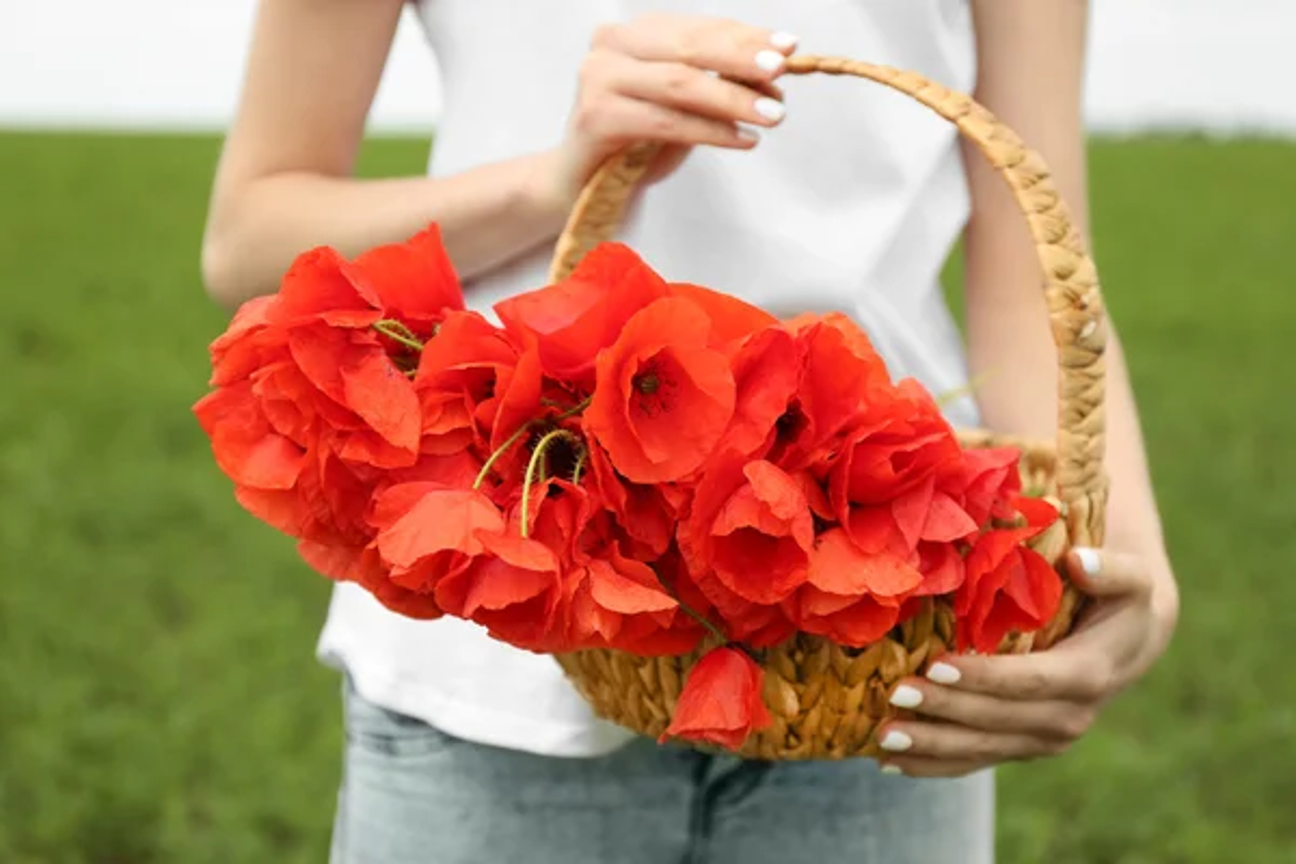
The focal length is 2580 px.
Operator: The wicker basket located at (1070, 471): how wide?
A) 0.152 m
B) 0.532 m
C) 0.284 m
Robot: C
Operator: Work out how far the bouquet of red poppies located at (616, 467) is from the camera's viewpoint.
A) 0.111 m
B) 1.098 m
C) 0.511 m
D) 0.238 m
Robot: B
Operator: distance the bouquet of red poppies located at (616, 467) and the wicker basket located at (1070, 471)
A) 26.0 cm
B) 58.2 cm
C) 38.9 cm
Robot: A
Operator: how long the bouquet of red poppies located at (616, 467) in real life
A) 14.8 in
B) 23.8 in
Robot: A
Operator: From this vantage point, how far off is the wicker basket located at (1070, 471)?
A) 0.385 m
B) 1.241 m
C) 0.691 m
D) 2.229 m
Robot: B
